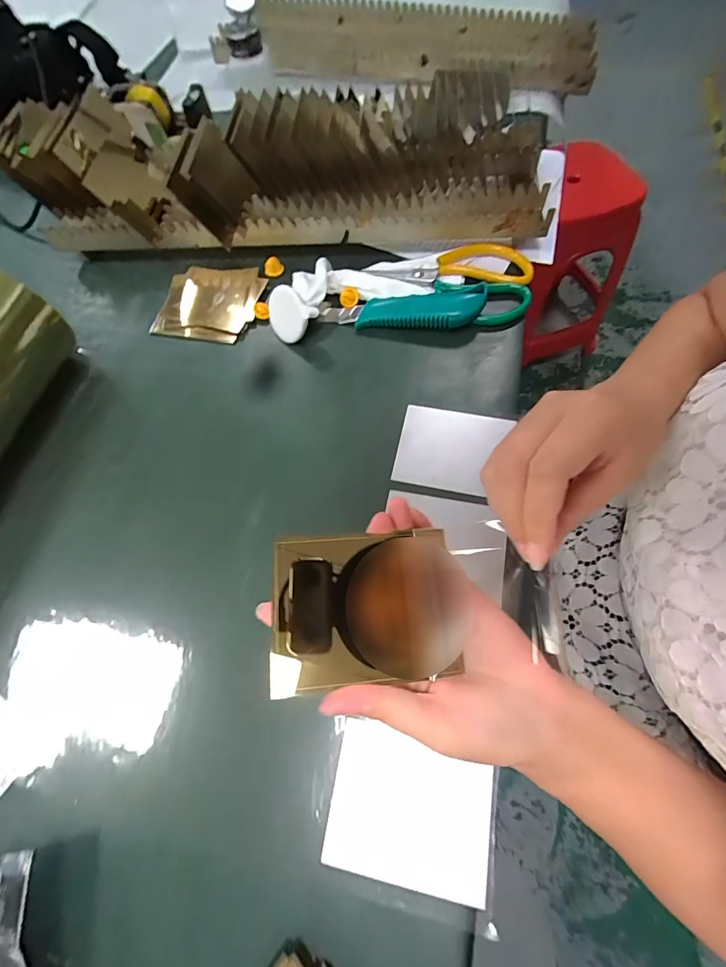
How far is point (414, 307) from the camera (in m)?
0.405
